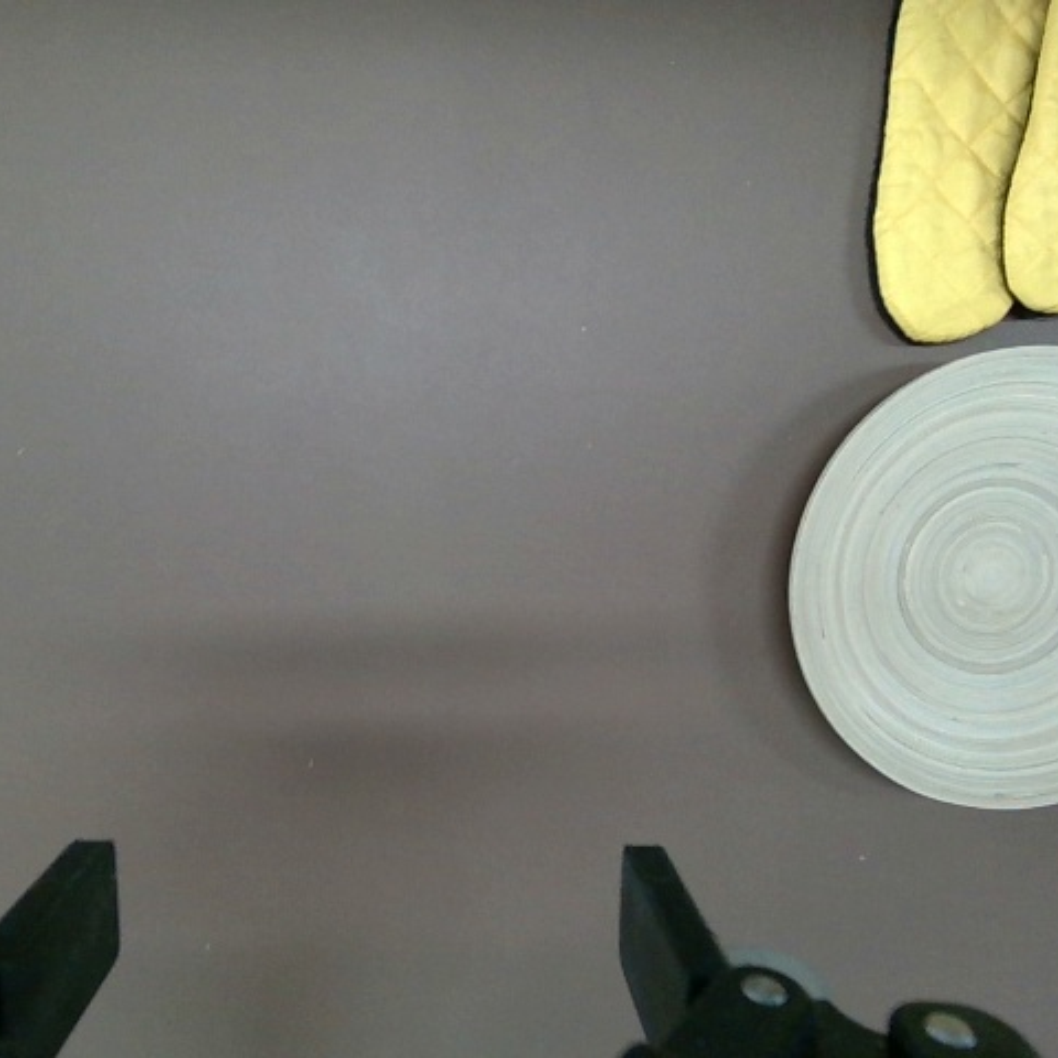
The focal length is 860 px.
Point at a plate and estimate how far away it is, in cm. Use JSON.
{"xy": [957, 578], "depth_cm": 55.5}
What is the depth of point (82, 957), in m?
0.136
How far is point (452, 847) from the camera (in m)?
0.585
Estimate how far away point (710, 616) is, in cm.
57.1
